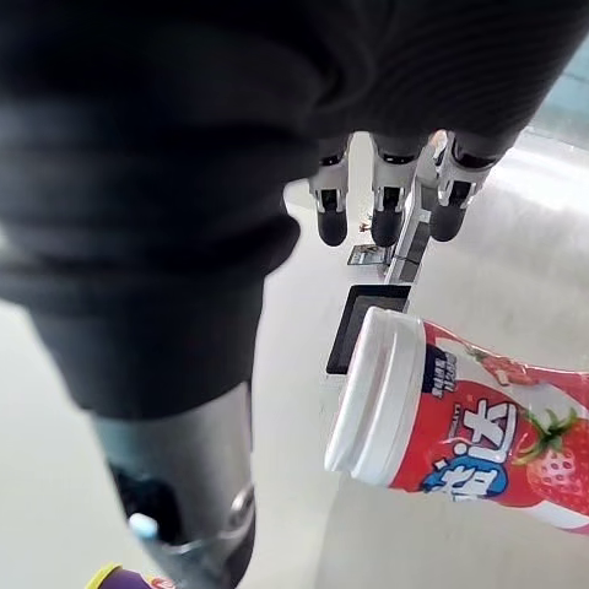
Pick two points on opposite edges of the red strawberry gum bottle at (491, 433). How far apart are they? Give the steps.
Real size ~ 5.4 cm
Endpoints: (474, 498), (512, 361)
Size in pixels = sqrt((512 - 474)**2 + (498 - 361)**2) = 142 px
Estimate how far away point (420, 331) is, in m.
0.139
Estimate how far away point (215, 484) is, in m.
0.072
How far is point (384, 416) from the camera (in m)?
0.123
